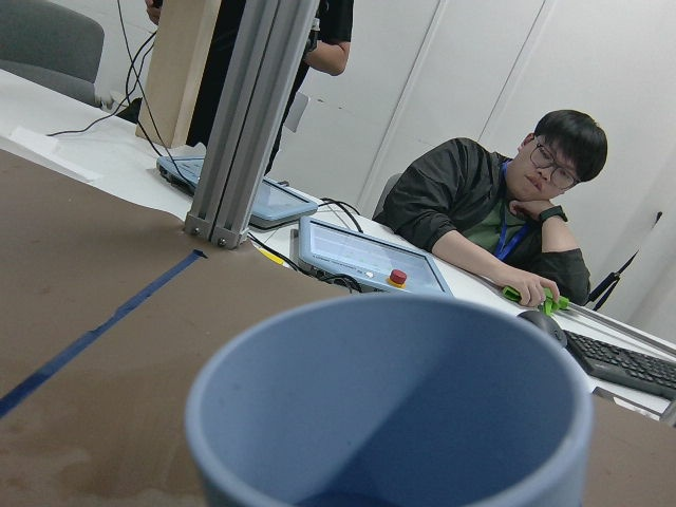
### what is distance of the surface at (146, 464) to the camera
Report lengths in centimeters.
28 centimeters

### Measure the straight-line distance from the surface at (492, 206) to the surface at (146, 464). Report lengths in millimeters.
1170 millimeters

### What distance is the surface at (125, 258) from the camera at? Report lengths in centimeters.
47 centimeters

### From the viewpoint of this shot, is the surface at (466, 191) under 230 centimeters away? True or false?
True

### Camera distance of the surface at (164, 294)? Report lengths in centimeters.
44 centimeters

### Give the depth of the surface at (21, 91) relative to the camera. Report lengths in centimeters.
117 centimeters

